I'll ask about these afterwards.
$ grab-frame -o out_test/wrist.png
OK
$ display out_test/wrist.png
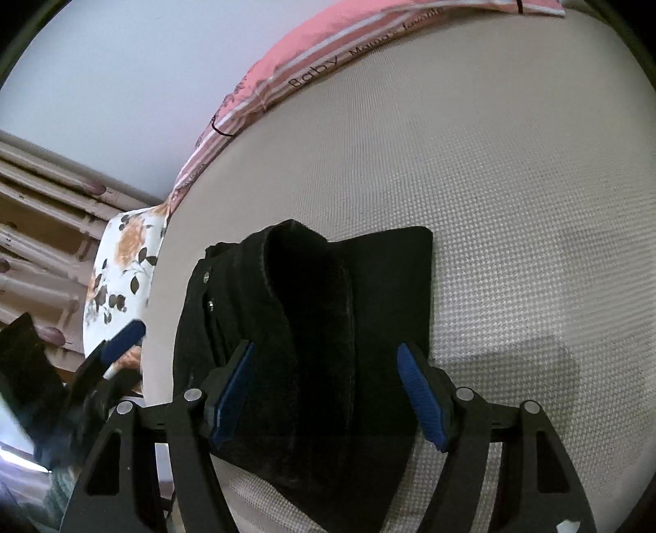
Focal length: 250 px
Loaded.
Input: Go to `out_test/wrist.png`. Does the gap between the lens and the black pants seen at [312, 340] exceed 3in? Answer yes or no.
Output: yes
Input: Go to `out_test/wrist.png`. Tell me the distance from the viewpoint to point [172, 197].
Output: 24.8in
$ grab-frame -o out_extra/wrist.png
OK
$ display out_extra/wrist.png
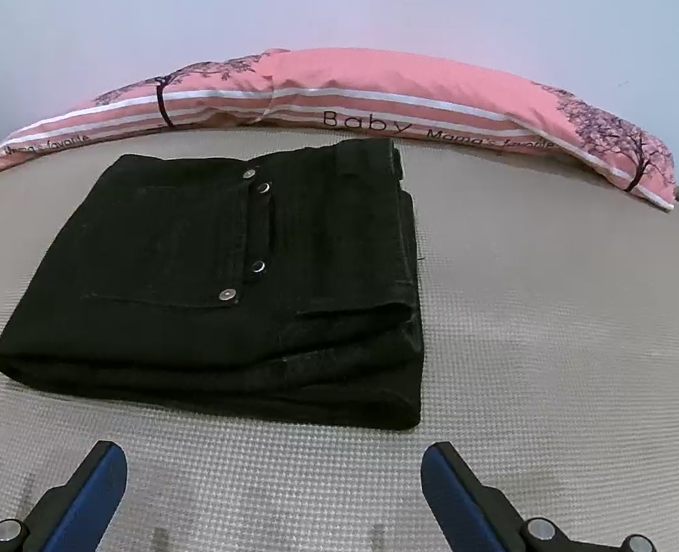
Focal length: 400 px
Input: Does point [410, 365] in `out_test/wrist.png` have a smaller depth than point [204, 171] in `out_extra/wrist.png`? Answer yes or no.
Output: yes
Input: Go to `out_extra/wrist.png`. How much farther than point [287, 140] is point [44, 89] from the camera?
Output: 5.6in
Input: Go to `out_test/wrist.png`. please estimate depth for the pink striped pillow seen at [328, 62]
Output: 10.7in
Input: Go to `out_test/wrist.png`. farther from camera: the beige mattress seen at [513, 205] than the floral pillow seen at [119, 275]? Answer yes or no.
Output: no
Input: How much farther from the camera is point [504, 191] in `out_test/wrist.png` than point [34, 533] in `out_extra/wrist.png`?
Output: 2.6in
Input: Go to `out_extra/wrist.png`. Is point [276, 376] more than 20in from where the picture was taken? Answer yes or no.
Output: no
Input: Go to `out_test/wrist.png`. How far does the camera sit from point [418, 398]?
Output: 3.3in
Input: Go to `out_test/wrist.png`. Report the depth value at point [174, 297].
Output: 16.6in
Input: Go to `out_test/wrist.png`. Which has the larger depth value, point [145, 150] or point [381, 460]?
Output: point [145, 150]
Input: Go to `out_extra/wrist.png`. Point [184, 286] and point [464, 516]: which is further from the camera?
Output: point [184, 286]
